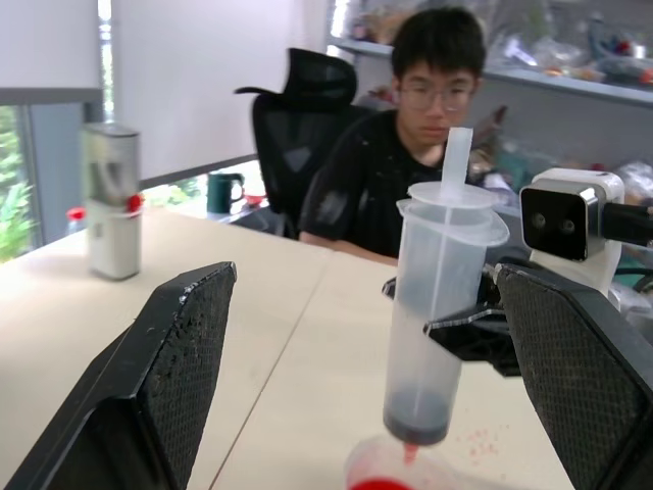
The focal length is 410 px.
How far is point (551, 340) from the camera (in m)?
0.078
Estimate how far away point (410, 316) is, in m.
0.207
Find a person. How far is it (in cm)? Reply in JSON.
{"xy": [408, 152], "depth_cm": 88.0}
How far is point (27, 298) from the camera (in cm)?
47.0
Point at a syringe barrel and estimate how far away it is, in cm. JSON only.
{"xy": [439, 296], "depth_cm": 19.6}
